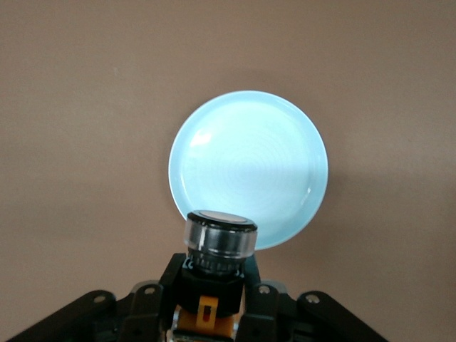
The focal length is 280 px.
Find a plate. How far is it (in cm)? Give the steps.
Position in the image: (247, 157)
Edges: (177, 133), (322, 197)
Span in pixels = sqrt((322 - 177)^2 + (197 - 133)^2) = 158 px
Actual span ≈ 18.8 cm
Depth = focal length * actual span / span in pixels = 280 * 18.8 / 158 = 33.3 cm
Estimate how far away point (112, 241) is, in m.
0.346
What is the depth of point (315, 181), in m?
0.332
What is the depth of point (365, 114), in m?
0.338
